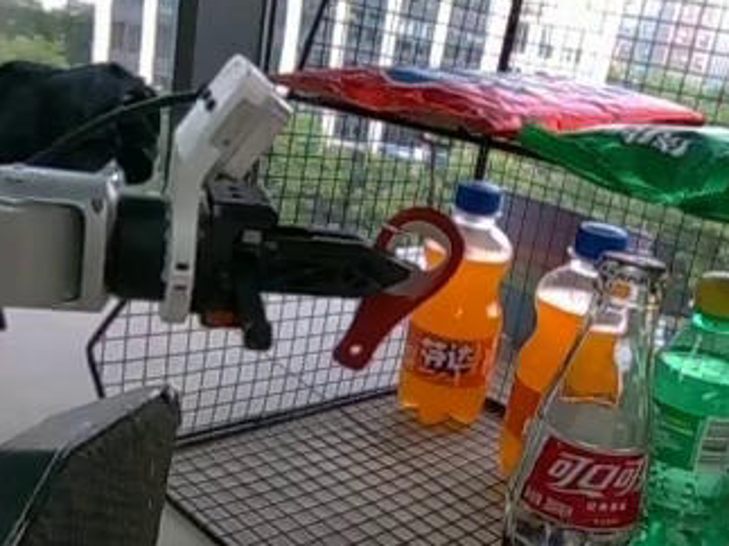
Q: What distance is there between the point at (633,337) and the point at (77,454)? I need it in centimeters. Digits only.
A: 29.8
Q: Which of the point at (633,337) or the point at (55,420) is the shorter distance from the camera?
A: point at (55,420)
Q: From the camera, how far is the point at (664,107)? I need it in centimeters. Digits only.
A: 49.7
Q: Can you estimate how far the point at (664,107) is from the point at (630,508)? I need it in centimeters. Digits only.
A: 24.9
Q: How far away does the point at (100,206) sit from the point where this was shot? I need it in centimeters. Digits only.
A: 38.4
